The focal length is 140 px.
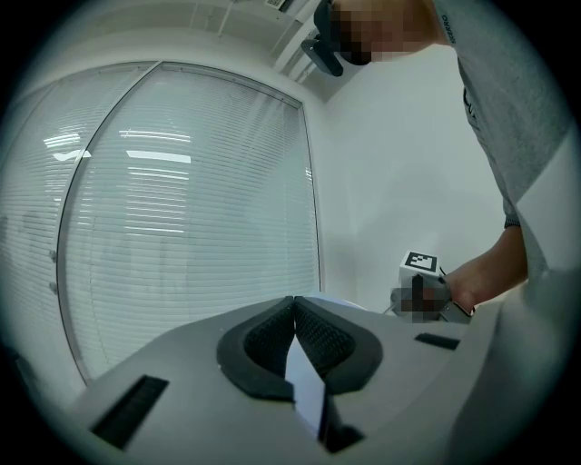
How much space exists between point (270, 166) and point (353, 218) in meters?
0.57

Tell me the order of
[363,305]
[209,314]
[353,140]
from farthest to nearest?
[353,140]
[363,305]
[209,314]

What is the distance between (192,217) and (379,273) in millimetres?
878

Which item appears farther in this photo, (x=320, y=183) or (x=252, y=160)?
(x=320, y=183)

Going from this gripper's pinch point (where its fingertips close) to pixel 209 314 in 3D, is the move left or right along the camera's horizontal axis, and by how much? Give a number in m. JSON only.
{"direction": "left", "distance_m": 0.276}

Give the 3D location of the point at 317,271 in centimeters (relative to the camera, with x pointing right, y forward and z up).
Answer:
(12.6, 63.2, -19.6)

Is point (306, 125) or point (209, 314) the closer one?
point (209, 314)

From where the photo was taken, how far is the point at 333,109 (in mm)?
975

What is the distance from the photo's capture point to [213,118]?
20.53 inches

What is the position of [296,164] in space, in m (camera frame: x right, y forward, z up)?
(0.031, 0.730, 0.369)

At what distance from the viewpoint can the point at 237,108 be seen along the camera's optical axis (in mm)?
610

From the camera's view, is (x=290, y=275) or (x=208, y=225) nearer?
(x=208, y=225)

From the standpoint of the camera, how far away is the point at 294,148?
0.76 metres

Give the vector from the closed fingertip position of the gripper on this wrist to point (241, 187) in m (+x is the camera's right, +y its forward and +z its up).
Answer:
(-0.214, 0.424, 0.230)

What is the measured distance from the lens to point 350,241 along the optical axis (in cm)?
79.4

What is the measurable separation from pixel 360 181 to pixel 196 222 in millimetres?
878

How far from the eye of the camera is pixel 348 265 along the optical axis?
0.74 metres

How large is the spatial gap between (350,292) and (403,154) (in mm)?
807

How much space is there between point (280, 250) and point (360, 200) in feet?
1.86

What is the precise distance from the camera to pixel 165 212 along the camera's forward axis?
14.36 inches

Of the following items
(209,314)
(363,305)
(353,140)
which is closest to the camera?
(209,314)

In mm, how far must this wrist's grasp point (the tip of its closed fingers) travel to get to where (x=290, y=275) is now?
473

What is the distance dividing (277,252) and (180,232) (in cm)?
36.7

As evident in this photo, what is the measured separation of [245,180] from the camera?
21.72 inches

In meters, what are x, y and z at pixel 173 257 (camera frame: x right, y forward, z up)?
(-0.374, 0.356, -0.088)

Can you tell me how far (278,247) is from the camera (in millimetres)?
565

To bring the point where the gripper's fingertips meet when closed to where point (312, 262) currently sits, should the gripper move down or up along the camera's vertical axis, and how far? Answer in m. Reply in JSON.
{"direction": "down", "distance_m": 0.103}
